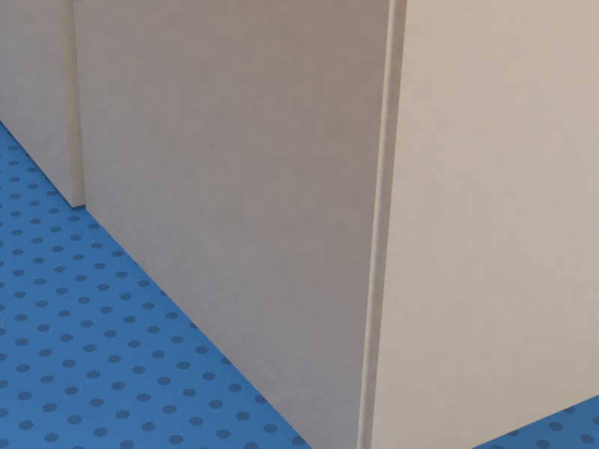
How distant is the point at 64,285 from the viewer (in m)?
0.733

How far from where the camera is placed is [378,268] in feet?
1.731

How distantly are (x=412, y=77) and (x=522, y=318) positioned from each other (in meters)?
0.161

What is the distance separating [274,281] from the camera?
60.5cm

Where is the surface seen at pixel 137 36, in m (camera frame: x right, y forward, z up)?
(-0.088, 0.672, 0.102)

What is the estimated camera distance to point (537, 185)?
0.555 m

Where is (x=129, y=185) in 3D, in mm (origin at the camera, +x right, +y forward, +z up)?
(-101, 736, 23)

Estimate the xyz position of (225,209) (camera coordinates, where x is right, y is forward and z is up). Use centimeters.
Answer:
(-3.8, 63.1, 0.8)

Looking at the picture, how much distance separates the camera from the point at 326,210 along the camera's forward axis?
544 mm

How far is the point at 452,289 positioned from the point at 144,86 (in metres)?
0.225

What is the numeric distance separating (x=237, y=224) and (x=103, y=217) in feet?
0.617

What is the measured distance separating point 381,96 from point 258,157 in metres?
0.115

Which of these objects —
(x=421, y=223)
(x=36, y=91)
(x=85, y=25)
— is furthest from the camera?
(x=36, y=91)

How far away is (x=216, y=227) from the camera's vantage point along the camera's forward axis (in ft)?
2.121

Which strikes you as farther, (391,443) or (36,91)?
(36,91)

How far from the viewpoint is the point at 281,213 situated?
581 mm

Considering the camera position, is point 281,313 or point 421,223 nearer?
point 421,223

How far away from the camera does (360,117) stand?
0.502 m

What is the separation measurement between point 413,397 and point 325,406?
0.044m

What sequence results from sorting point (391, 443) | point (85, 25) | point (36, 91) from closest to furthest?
1. point (391, 443)
2. point (85, 25)
3. point (36, 91)

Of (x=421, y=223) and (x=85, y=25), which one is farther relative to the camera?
(x=85, y=25)

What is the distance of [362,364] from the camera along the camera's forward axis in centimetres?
55.0

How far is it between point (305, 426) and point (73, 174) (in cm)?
26.9
